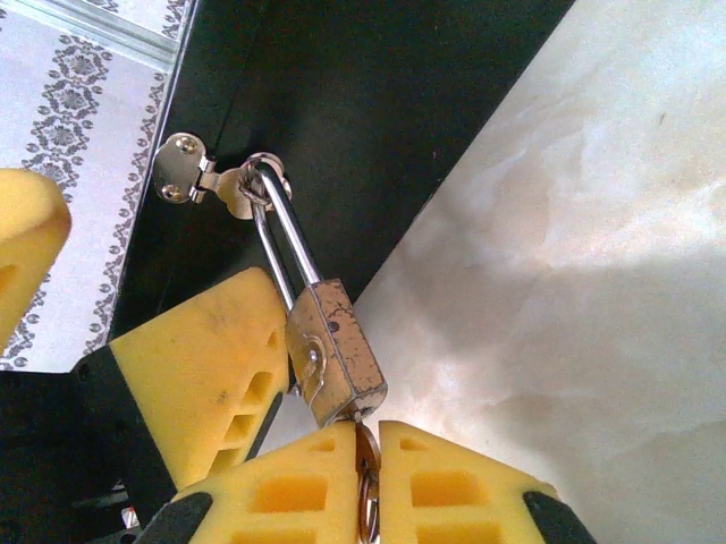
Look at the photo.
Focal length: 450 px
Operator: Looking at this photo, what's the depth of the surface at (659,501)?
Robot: 8cm
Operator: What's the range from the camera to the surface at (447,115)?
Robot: 13cm
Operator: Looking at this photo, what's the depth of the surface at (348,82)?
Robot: 12cm
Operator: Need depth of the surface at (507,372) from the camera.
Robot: 11cm
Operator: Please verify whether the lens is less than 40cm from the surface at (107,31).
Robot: no
